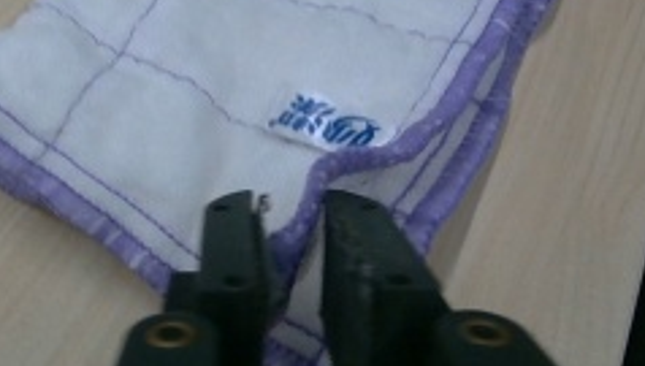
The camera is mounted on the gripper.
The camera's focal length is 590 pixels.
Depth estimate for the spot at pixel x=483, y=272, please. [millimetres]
138 mm

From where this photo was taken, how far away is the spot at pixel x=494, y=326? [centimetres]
7.2 cm

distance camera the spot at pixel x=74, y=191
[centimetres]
13.3 cm

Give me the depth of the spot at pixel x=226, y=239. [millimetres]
87 mm

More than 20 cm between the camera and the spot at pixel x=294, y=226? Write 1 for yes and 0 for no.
0

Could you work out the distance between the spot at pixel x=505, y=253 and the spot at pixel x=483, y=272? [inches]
0.3 in

